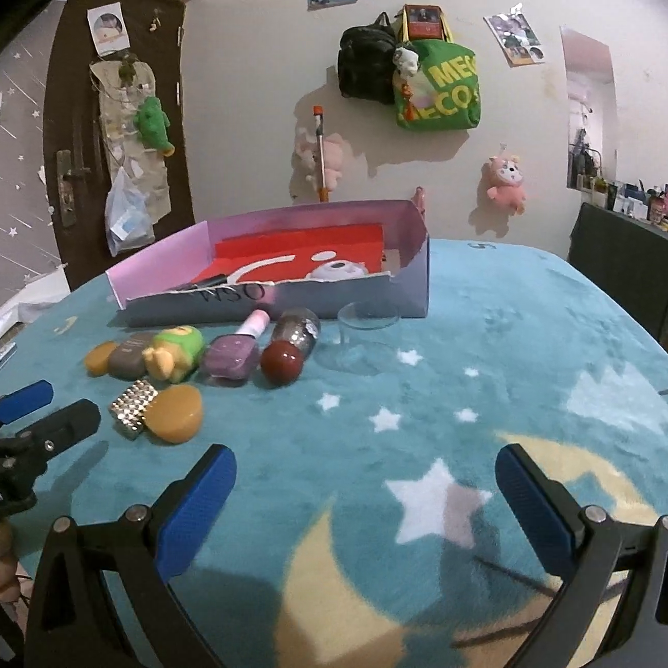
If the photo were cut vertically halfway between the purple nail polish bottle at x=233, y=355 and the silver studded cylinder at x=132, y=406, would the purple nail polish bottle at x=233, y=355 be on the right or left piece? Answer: right
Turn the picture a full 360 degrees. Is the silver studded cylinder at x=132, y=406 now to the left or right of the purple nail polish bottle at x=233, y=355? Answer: left
